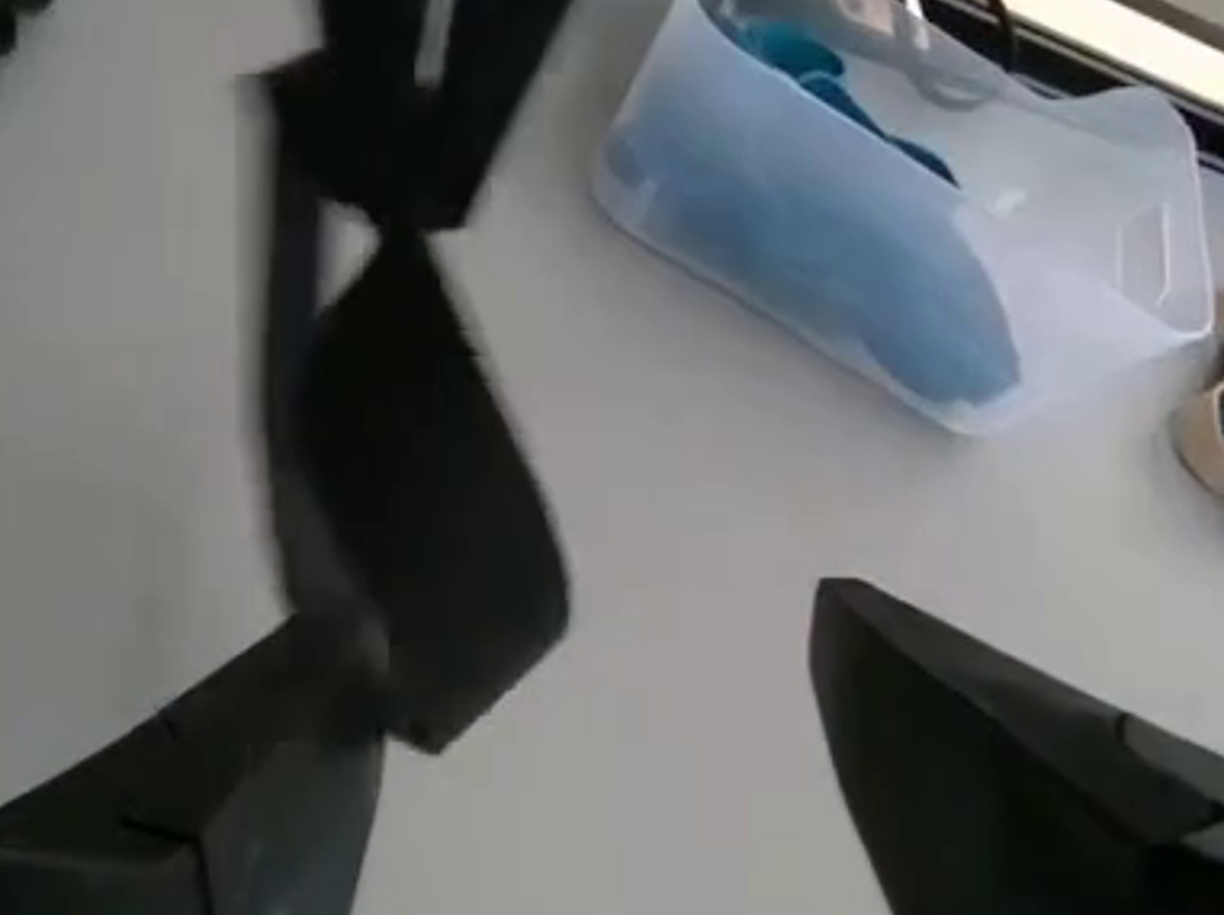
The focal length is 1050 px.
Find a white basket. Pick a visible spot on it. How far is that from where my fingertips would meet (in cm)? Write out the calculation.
Where the fingertips would meet: pixel (606, 631), depth: about 10.9 cm
White basket: pixel (1016, 284), depth: about 31.0 cm
Forward = object depth - fingertip depth = 31.0 - 10.9 = 20.1 cm
Right of the fingertips: about 14.1 cm
Down from the fingertips: about -6.8 cm
Total distance = sqrt(forward^2 + right^2 + down^2) = sqrt(20.1^2 + 14.1^2 + (-6.8)^2) = 25.5 cm
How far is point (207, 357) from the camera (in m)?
0.269
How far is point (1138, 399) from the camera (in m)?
0.432
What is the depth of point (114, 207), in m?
0.280
